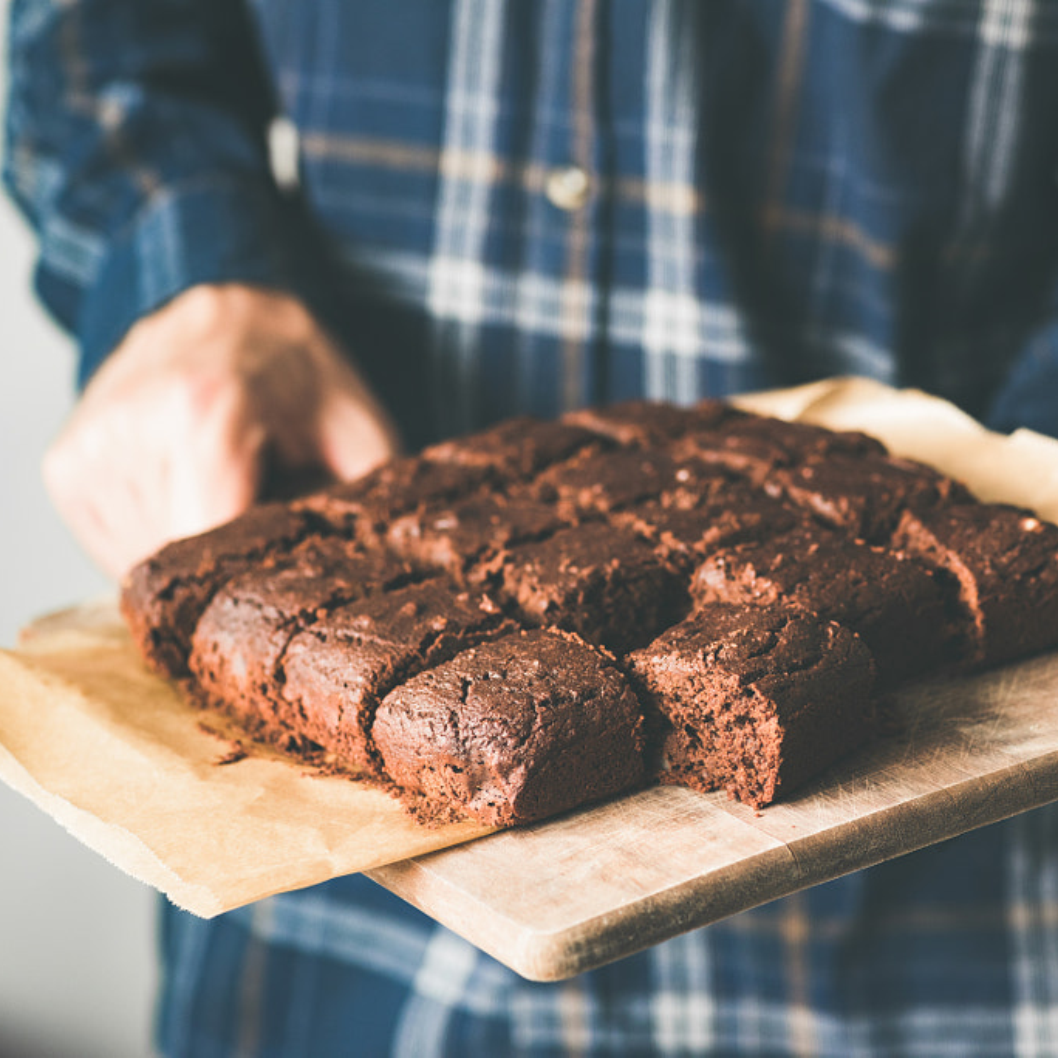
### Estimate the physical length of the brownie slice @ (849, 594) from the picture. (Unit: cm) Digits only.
7.3

